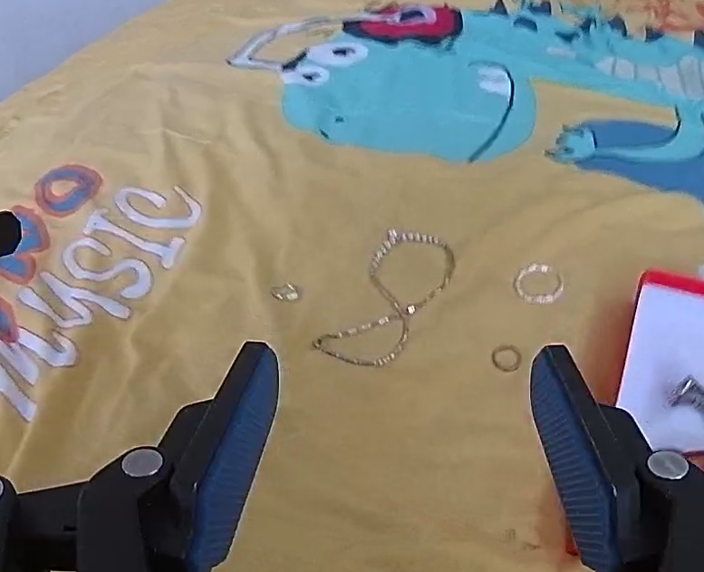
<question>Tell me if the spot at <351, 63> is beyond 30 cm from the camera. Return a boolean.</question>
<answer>true</answer>
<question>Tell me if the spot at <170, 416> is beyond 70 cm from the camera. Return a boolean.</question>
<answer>false</answer>
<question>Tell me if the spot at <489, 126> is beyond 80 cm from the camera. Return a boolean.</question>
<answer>false</answer>
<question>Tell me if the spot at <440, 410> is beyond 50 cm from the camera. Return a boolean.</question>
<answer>false</answer>
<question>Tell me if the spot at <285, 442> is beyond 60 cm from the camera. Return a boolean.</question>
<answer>false</answer>
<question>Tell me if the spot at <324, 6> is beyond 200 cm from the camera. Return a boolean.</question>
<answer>false</answer>
